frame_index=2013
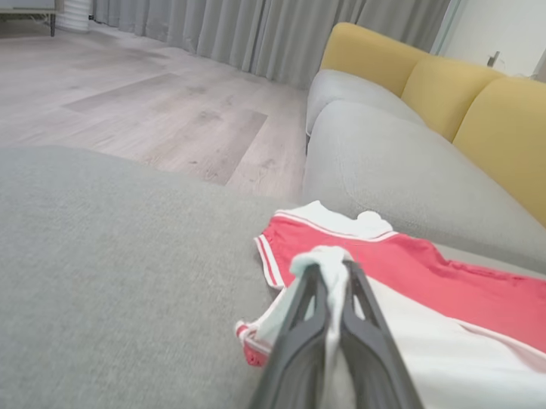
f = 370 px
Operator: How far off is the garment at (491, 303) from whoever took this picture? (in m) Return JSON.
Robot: {"estimate_m": 0.35}
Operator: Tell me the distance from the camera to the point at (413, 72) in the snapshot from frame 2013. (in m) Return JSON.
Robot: {"estimate_m": 2.55}
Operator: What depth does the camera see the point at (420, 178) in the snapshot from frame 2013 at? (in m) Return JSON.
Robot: {"estimate_m": 0.79}
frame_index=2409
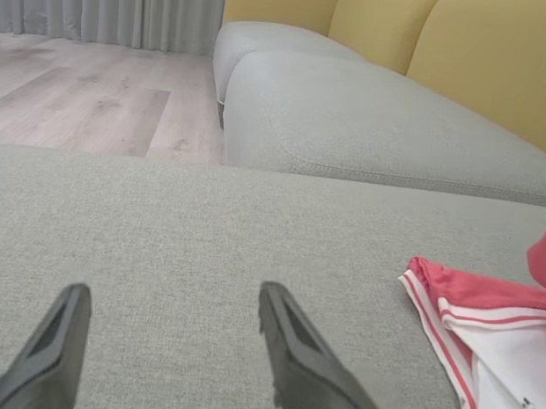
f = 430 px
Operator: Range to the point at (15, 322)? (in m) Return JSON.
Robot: {"estimate_m": 0.20}
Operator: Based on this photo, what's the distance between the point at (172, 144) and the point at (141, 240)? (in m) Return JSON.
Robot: {"estimate_m": 1.36}
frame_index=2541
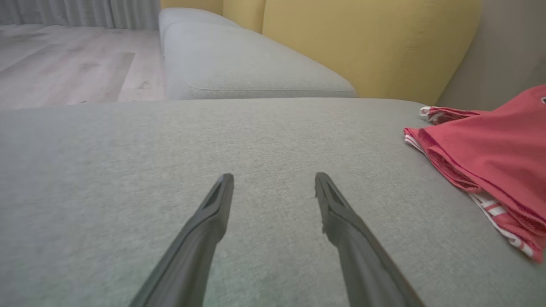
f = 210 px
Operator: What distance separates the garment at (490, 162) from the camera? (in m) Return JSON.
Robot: {"estimate_m": 0.21}
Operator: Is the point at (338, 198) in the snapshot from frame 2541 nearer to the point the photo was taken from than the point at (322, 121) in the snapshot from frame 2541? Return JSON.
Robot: {"estimate": true}
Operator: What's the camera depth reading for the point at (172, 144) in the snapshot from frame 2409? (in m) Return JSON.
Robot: {"estimate_m": 1.60}
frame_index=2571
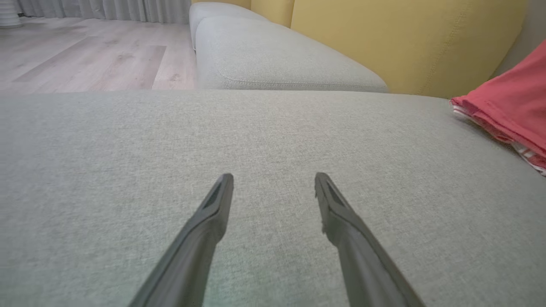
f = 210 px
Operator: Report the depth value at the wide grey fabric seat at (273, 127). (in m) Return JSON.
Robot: {"estimate_m": 0.23}
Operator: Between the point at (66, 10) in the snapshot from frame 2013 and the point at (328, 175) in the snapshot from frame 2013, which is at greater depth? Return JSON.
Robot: {"estimate": "point at (66, 10) in the snapshot from frame 2013"}
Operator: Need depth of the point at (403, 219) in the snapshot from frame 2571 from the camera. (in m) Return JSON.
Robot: {"estimate_m": 0.16}
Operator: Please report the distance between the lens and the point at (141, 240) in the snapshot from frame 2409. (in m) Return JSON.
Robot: {"estimate_m": 0.30}
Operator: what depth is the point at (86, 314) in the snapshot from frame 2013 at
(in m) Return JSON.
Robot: {"estimate_m": 0.25}
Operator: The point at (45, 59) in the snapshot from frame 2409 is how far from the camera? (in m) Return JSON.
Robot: {"estimate_m": 2.58}
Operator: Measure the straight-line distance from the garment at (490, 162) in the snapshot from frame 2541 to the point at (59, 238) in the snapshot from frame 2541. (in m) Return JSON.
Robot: {"estimate_m": 0.38}
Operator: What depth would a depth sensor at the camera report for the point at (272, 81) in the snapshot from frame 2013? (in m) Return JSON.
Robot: {"estimate_m": 3.55}
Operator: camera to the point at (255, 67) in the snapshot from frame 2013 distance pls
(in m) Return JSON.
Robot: {"estimate_m": 3.66}
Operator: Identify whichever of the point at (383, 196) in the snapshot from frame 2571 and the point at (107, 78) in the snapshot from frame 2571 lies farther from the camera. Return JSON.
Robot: {"estimate": "point at (107, 78) in the snapshot from frame 2571"}
